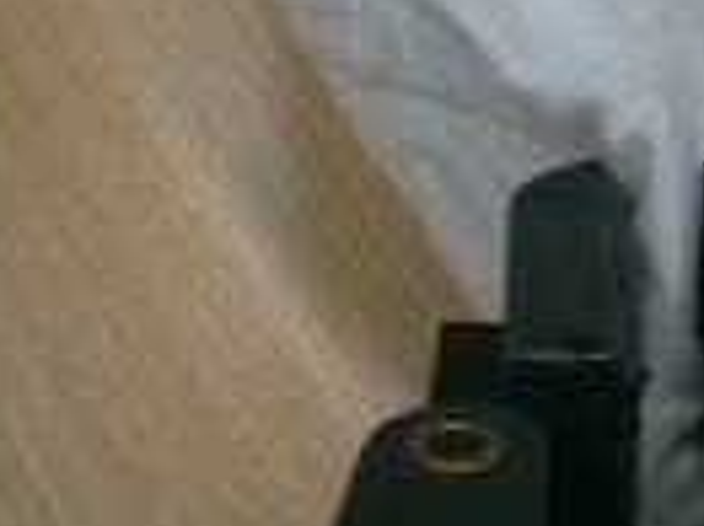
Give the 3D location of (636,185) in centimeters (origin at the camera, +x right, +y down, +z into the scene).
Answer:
(2.1, -0.6, 8.5)

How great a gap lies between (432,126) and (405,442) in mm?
37

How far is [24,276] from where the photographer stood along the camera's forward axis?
150 mm

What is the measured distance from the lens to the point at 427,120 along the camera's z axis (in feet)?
0.322

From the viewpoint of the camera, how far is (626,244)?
3.24 inches

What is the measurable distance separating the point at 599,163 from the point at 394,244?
6.3 cm

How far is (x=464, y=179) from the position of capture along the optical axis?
98 millimetres

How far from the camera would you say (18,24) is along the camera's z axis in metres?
0.167

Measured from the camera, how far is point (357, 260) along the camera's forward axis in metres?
0.148

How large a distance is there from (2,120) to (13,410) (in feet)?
0.131

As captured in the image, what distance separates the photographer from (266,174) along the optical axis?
0.154m

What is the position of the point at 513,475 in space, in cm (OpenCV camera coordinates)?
(0.9, 1.2, 6.6)

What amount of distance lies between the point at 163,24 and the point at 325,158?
3.1 cm

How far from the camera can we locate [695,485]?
0.082m

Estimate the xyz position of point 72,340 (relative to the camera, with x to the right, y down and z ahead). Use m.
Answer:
(-0.032, 0.009, 0.146)

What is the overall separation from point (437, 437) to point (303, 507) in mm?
68

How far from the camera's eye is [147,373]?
144mm
